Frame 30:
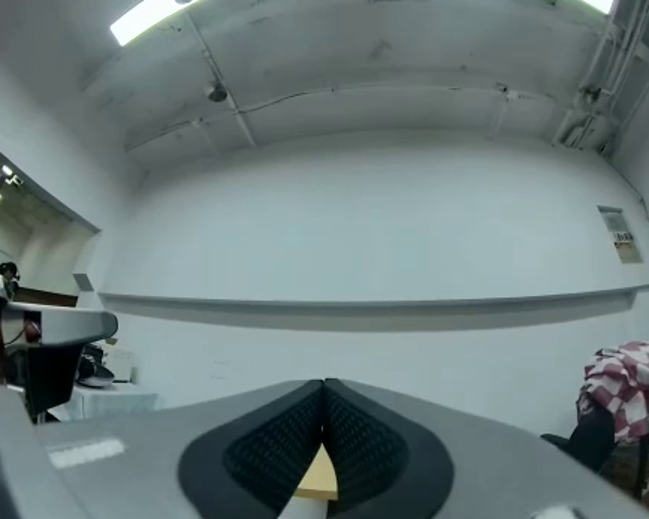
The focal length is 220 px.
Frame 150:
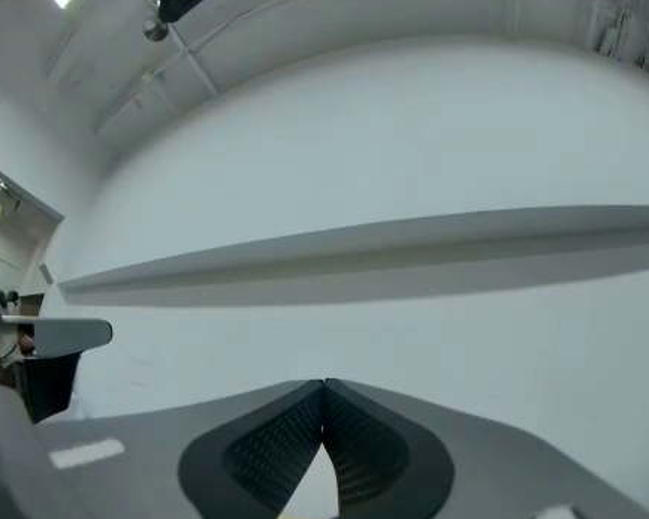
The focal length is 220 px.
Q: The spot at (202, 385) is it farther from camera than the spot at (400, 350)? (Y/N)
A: Y
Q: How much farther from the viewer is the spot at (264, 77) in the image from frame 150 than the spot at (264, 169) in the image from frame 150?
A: about 0.60 m
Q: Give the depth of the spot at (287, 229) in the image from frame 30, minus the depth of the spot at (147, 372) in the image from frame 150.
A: 0.82 m
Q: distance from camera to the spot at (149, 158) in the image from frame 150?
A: about 1.46 m
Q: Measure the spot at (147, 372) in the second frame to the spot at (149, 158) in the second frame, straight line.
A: about 1.62 m
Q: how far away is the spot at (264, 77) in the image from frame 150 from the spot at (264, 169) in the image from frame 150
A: about 1.21 m
